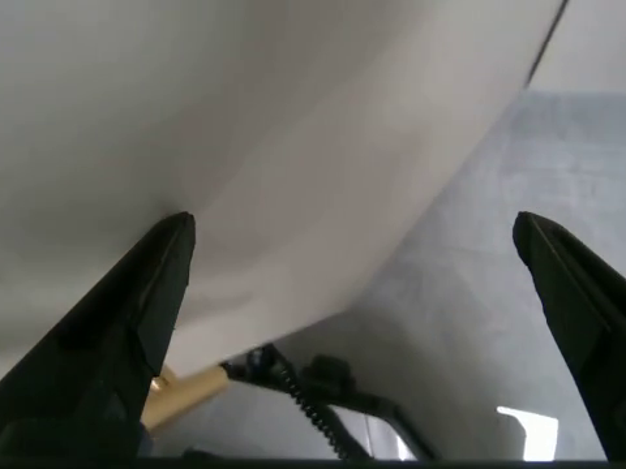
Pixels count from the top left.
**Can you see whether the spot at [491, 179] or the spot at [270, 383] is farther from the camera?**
spot at [491, 179]

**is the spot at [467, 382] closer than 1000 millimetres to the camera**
yes

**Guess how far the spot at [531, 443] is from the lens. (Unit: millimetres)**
627

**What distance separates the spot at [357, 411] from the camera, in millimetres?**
492

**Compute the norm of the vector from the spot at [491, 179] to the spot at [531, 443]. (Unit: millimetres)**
410

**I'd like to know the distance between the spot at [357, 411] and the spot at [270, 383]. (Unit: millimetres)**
115

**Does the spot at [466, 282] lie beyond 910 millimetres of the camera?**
no

